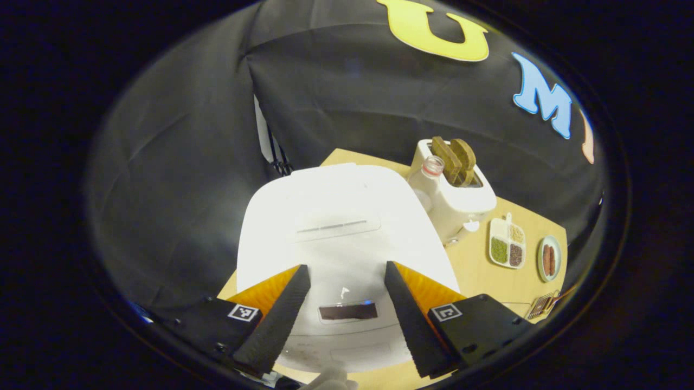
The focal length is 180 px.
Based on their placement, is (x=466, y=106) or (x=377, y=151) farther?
(x=377, y=151)

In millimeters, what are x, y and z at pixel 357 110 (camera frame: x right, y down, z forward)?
(35, -341, 526)

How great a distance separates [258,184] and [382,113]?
2.146ft

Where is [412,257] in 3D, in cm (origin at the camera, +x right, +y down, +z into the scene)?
(7.1, 7.4, 17.0)

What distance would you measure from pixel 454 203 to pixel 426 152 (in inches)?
6.69

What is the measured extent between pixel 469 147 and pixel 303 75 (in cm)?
57.2

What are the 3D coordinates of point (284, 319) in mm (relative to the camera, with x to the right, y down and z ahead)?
(-39, 87, 78)

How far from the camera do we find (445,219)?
0.997ft

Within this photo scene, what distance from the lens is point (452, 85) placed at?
336 mm

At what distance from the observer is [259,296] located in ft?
0.296

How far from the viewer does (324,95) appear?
0.505 metres

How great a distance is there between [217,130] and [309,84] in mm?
392

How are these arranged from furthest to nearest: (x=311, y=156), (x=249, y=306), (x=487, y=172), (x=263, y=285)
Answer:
(x=311, y=156)
(x=487, y=172)
(x=263, y=285)
(x=249, y=306)

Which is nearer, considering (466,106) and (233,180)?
(466,106)

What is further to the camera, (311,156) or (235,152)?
(311,156)

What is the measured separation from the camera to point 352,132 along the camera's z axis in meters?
0.606

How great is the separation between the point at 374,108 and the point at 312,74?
0.852 feet

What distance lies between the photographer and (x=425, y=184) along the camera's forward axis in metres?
0.286

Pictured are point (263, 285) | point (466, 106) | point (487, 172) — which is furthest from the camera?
point (487, 172)

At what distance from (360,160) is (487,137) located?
1.629 feet

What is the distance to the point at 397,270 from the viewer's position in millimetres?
137

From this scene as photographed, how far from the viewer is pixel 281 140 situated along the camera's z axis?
75.0 cm

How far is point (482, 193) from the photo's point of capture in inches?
10.63
